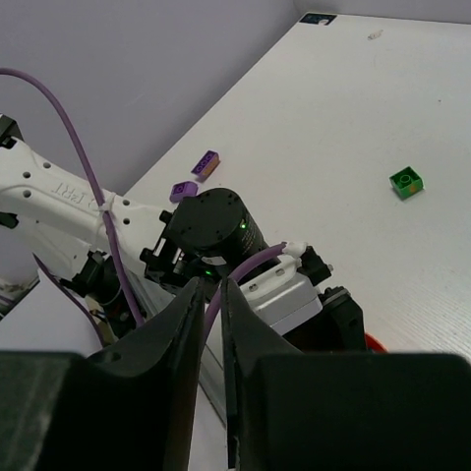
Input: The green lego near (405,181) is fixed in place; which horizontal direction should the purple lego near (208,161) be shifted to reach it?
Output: right
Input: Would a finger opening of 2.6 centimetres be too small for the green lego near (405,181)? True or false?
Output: true
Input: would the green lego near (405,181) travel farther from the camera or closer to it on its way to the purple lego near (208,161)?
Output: farther
